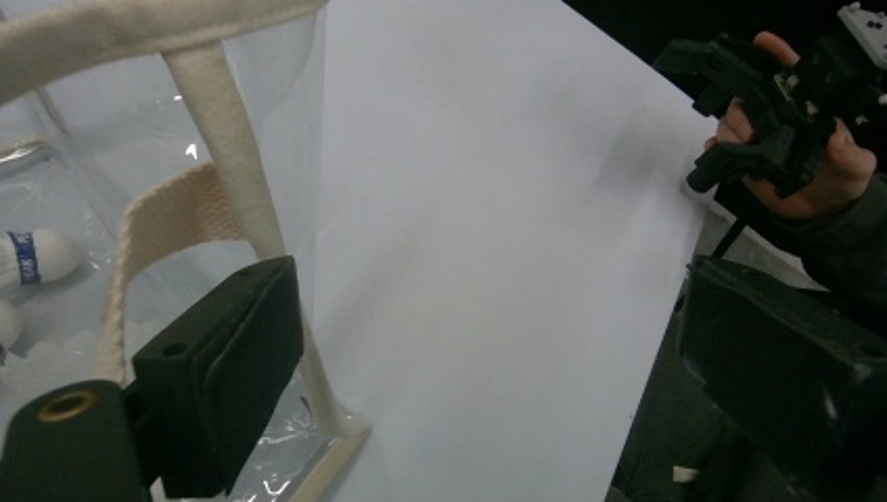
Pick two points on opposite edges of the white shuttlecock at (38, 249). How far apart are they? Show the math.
Real span ≈ 2.3 cm
Opposite edges: (36, 231), (42, 281)
Span in the image = √((42 − 36)² + (281 − 231)²) = 50 px
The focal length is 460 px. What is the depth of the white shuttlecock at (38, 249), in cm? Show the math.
Depth = focal length × real span ÷ span in the image = 460 × 2.3 ÷ 50 = 21.2 cm
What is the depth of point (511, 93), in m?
0.424
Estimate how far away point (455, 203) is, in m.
0.336
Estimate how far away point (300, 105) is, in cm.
32.9
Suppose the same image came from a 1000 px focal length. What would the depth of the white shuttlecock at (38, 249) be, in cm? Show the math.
Depth = focal length × real span ÷ span in the image = 1000 × 2.3 ÷ 50 = 46.0 cm
